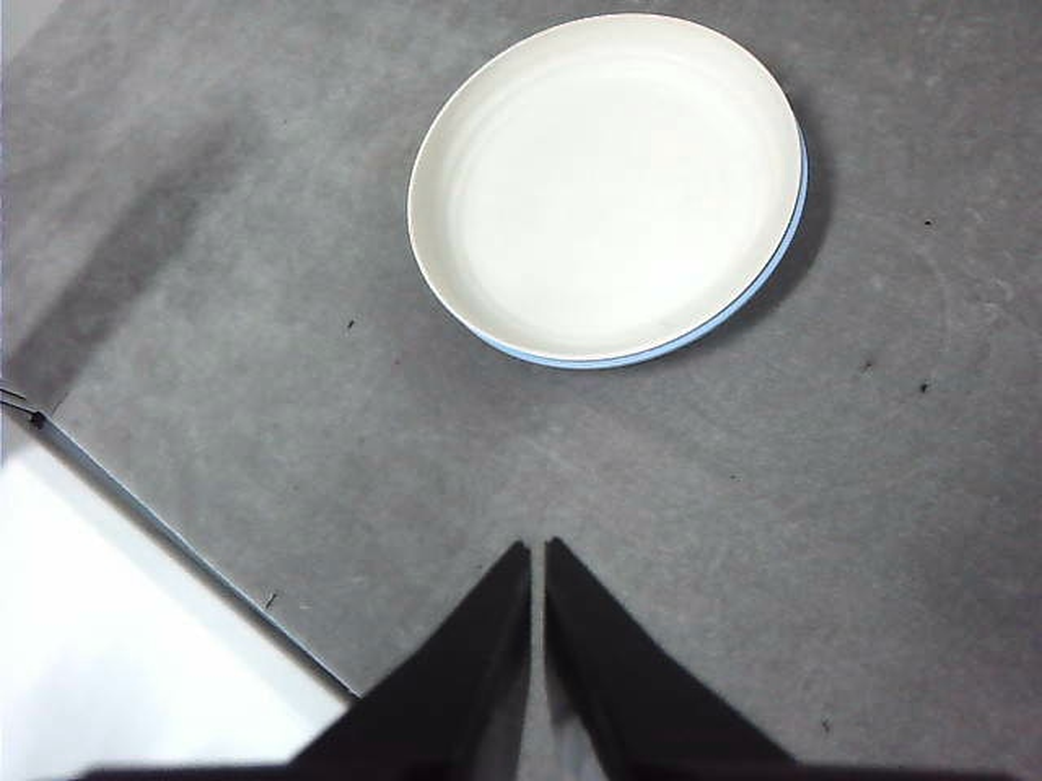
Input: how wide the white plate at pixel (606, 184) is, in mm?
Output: I'd estimate 202 mm.
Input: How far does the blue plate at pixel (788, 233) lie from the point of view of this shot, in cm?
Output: The blue plate at pixel (788, 233) sits about 33.9 cm away.
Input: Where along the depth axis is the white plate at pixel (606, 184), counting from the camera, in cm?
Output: Approximately 40.4 cm.
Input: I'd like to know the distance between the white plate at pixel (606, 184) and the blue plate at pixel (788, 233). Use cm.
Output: Estimated: 10.9 cm.
